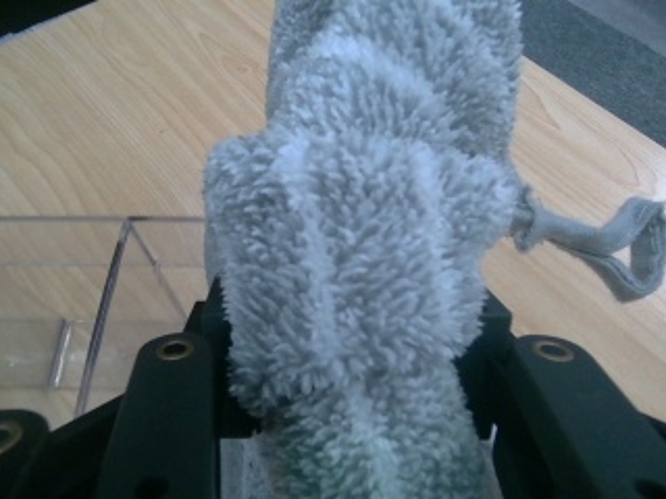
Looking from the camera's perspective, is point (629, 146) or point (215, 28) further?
point (215, 28)

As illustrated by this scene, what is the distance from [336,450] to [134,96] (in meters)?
0.371

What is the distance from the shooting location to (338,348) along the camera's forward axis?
6.9 centimetres

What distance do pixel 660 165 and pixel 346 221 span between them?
0.391 metres

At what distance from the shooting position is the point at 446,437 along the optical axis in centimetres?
7.2

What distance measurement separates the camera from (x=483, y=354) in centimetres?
7.9

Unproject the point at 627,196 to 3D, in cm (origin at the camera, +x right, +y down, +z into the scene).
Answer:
(21.4, -3.9, 34.8)

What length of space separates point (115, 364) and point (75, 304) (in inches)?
1.99

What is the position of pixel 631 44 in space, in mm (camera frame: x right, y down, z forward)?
(856, -591, 1371)

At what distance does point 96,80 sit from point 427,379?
401 millimetres

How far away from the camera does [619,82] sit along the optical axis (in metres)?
1.299

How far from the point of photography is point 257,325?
0.070 metres

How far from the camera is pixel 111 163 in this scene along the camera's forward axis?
32.9 centimetres

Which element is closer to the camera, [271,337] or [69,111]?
[271,337]

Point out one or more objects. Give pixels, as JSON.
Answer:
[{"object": "cloth", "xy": [375, 177]}]

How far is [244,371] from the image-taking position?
0.071 meters

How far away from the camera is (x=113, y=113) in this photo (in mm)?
351

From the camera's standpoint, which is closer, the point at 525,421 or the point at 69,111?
the point at 525,421
